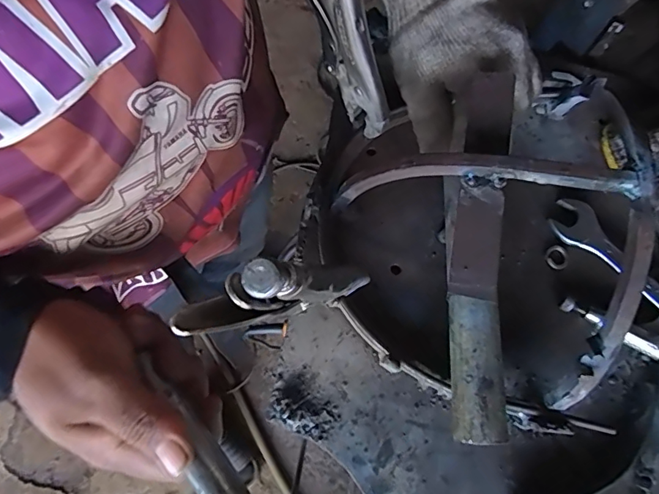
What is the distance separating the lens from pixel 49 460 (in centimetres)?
111.3

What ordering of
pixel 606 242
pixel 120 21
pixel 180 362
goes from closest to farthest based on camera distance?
pixel 120 21 < pixel 180 362 < pixel 606 242

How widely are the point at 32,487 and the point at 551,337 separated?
119.3cm

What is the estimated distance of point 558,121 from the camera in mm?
396

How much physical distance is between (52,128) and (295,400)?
0.210 meters

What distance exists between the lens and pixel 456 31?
1.016 ft

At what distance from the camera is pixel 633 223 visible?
24.7cm

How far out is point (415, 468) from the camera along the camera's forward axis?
31.5 cm

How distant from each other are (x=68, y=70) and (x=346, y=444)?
0.261 m

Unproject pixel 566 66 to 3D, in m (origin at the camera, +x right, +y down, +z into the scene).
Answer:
(0.214, -0.162, 0.414)

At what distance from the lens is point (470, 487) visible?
314mm

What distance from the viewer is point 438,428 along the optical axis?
32.3 centimetres

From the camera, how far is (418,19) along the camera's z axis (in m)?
0.317

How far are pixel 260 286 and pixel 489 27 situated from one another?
255mm

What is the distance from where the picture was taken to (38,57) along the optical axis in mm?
198

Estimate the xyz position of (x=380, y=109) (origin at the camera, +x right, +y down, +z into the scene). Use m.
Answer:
(0.035, -0.095, 0.326)

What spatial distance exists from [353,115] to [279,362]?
19.0 cm

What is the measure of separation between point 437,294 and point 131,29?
0.816 feet

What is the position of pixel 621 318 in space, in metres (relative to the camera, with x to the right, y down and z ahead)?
(0.160, 0.039, 0.249)

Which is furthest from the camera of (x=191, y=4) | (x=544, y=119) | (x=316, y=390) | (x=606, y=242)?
(x=544, y=119)

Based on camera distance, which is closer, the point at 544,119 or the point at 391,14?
the point at 391,14

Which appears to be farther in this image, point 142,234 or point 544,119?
point 544,119

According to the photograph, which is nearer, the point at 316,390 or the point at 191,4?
the point at 191,4
